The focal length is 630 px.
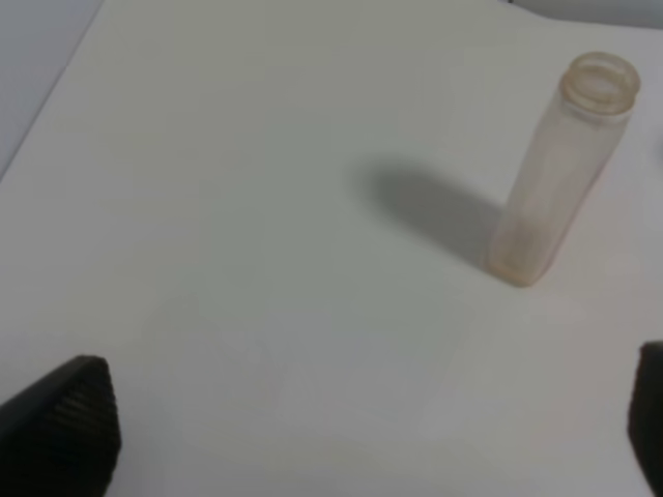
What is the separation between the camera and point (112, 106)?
475 millimetres

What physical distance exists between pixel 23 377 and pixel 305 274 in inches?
6.24

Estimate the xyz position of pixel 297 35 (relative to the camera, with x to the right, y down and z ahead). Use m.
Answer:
(-0.028, -0.177, 0.535)

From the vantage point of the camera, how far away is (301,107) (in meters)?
0.48

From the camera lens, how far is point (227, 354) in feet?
1.11

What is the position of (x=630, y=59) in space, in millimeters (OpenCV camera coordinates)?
(249, -154, 529)

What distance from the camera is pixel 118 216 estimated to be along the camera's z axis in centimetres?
40.2

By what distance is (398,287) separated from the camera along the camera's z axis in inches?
14.59

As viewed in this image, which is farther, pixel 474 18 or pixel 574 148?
pixel 474 18

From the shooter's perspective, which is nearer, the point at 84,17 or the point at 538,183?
the point at 538,183

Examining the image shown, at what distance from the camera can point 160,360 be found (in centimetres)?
33.4

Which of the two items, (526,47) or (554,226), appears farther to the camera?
(526,47)

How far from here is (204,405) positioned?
1.043 feet

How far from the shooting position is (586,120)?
29.4 centimetres

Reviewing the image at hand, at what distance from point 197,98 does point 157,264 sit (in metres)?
0.16

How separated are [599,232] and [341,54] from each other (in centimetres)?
24.9

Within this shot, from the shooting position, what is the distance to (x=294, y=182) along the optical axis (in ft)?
1.40

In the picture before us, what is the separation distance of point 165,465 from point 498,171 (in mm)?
286

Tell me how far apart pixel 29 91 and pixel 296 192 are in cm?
21.3

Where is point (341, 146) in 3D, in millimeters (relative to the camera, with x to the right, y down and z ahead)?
(8, -71, 452)

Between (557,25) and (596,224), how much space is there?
0.763ft
